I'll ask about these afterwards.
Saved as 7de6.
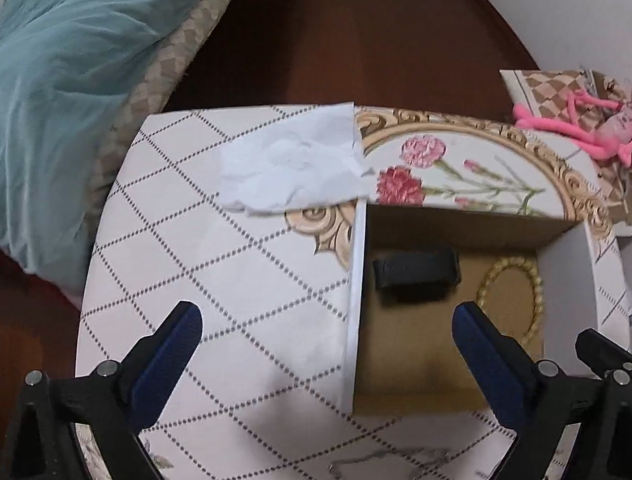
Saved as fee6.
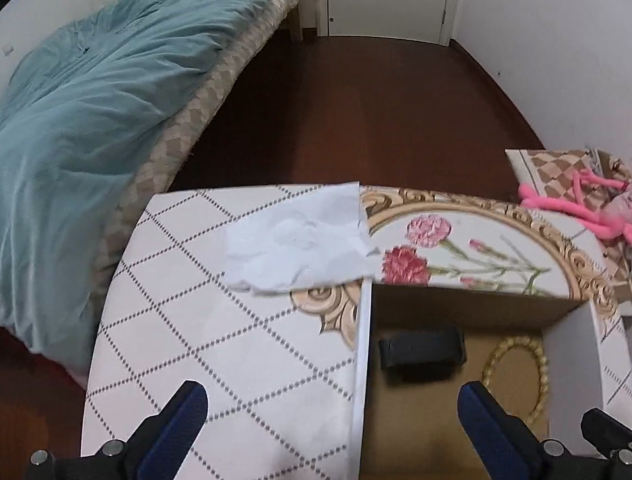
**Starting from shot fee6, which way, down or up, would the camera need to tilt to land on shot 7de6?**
Down

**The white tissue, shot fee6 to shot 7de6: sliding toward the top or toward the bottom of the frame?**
Toward the top

